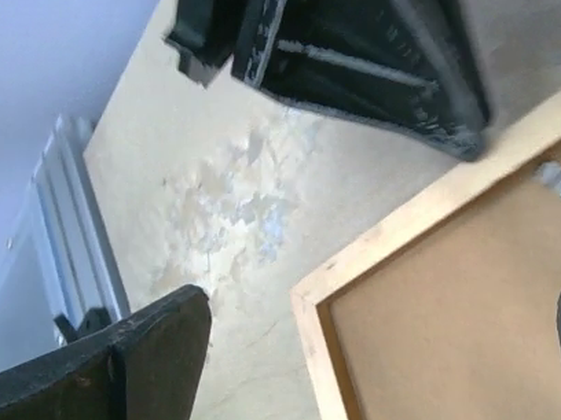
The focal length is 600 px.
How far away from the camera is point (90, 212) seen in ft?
1.65

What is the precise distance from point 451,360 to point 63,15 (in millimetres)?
420

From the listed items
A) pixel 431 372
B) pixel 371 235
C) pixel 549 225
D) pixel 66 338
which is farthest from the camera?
pixel 66 338

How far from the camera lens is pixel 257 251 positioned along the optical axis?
331 millimetres

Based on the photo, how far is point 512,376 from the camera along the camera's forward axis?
193 millimetres

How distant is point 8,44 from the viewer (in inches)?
19.84

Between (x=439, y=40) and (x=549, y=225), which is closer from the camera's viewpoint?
(x=439, y=40)

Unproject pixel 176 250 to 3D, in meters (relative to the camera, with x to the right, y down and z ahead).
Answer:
(-0.064, 0.026, 0.398)

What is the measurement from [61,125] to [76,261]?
0.13m

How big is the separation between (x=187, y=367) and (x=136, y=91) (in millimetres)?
364

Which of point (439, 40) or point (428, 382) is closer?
point (439, 40)

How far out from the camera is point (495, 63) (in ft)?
0.74

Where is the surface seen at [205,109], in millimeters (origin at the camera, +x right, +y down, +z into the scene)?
(-45, -63, 390)

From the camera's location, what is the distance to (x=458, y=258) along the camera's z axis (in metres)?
0.22

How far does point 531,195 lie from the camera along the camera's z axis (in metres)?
0.20

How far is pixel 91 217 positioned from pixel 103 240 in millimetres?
26

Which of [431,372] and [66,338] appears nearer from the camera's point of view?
[431,372]

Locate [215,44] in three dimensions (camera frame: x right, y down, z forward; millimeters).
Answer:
(-18, -48, 181)

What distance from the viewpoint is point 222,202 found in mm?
364

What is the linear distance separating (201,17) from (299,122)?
0.15 m

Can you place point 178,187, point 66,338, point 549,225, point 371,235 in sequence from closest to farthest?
point 549,225, point 371,235, point 178,187, point 66,338

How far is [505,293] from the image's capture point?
0.655 ft

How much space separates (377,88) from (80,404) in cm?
13.7
